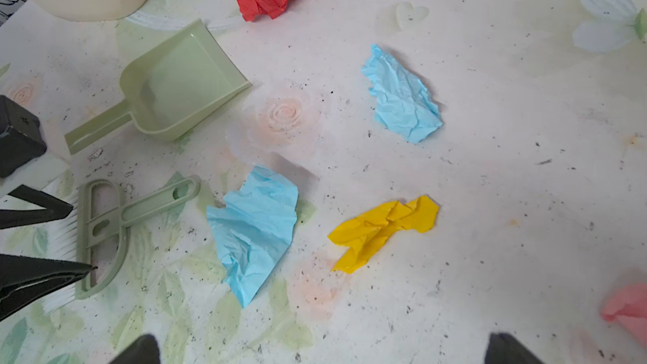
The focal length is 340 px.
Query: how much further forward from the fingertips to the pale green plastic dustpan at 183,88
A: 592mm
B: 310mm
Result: B
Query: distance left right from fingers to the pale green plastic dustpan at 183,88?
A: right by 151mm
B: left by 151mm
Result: B
